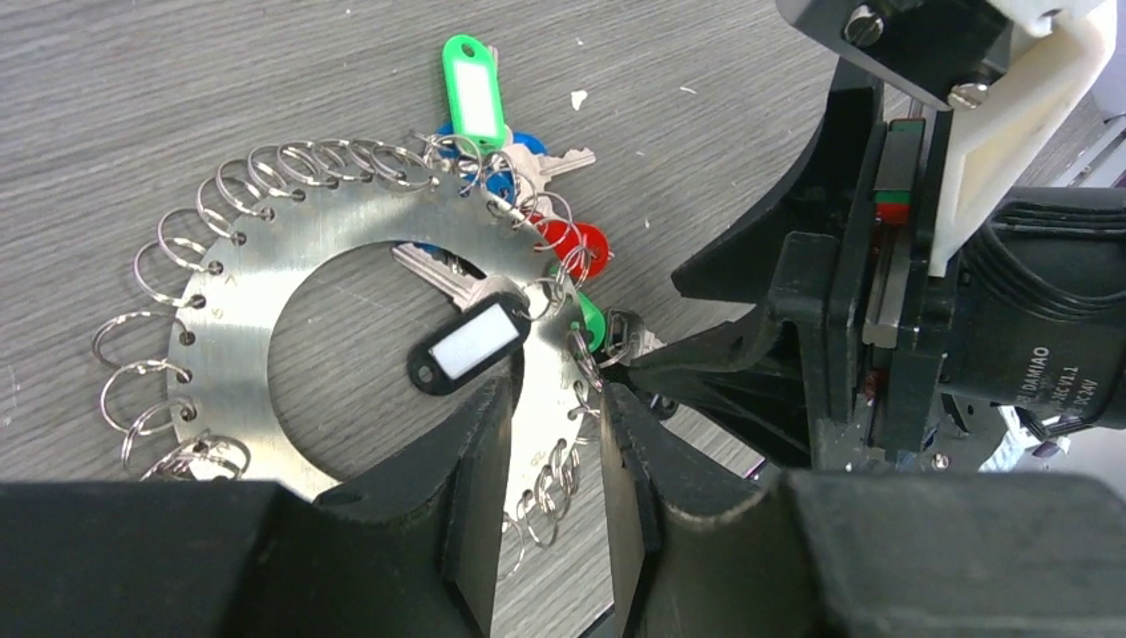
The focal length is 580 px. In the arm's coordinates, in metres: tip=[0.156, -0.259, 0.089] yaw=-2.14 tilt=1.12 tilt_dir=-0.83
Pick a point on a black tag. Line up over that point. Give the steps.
Black tag: pixel (468, 343)
Going straight down, the gripper lands at: (463, 402)
Offset right in the image ≈ -0.003 m
Offset up in the image ≈ 0.021 m
Image right, in the arm's axes = (cos(yaw), sin(yaw)) = (cos(-2.14), sin(-2.14)) = (-0.539, -0.842)
Image up, in the arm's axes = (-sin(yaw), cos(yaw)) = (0.842, -0.539)
Move = offset right * image right + offset up * image up = -0.003 * (-0.539, -0.842) + 0.021 * (0.842, -0.539) = (0.019, -0.009) m
Goal = tip + move = (0.156, -0.259) + (0.019, -0.009) = (0.175, -0.268) m
Length of the move = sqrt(0.019^2 + (-0.009)^2) = 0.021 m
Lined up before moving (within 0.02 m)? 0.021 >= 0.02, so no
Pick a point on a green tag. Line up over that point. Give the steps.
Green tag: pixel (474, 87)
Going straight down, the gripper lands at: (463, 402)
Offset right in the image ≈ -0.004 m
Offset up in the image ≈ 0.120 m
Image right, in the arm's axes = (cos(yaw), sin(yaw)) = (cos(-2.14), sin(-2.14)) = (-0.539, -0.842)
Image up, in the arm's axes = (-sin(yaw), cos(yaw)) = (0.842, -0.539)
Move = offset right * image right + offset up * image up = -0.004 * (-0.539, -0.842) + 0.120 * (0.842, -0.539) = (0.103, -0.061) m
Goal = tip + move = (0.156, -0.259) + (0.103, -0.061) = (0.259, -0.320) m
Length of the move = sqrt(0.103^2 + (-0.061)^2) = 0.120 m
Lined up before moving (within 0.02 m)? 0.120 >= 0.02, so no
